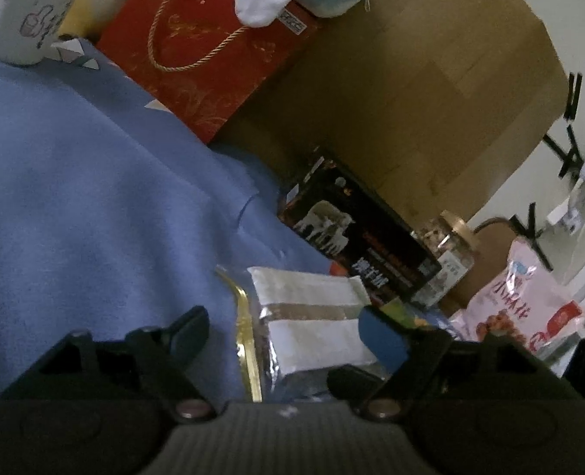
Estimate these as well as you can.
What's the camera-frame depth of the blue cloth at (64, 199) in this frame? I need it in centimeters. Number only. 13.8
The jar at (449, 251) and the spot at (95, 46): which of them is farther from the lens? jar at (449, 251)
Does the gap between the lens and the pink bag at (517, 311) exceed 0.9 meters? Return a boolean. false
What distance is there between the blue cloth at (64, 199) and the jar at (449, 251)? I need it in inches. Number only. 18.9
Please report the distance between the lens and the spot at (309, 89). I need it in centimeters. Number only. 43.9
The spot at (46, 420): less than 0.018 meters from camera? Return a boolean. false
